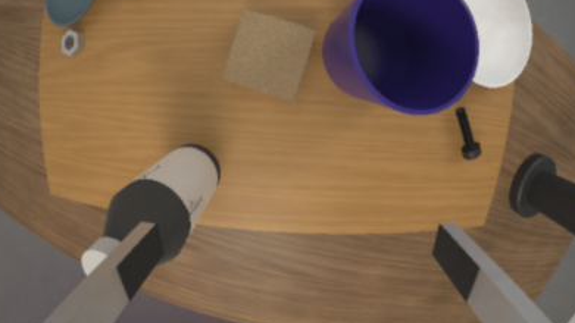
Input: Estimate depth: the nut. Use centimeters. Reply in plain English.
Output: Its depth is about 22.1 cm.
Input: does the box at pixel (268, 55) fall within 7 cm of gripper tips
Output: No.
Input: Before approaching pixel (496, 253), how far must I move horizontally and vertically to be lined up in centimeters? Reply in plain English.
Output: 29.0 cm to the right and 17.4 cm down, then it's aligned.
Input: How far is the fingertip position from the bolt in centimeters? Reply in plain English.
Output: That's about 24.3 cm.
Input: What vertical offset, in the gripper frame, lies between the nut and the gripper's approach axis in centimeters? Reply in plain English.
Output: Just 11.3 cm up.
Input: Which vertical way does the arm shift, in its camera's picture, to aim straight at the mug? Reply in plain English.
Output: Up.
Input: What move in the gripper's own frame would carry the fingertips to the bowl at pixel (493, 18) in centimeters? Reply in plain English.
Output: That's 21.8 cm to the right, 14.0 cm up and 17.4 cm forward.
